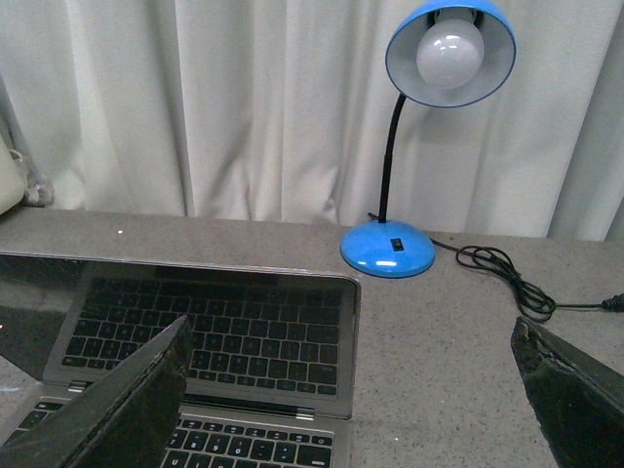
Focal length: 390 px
(1) What is the two-direction offset between the gripper axis and the blue lamp seen at (429, 58)? Measure in cm. No need to be exact. Format: JSON Use signs: + is right and up.
Solution: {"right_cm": 10, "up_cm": 3}
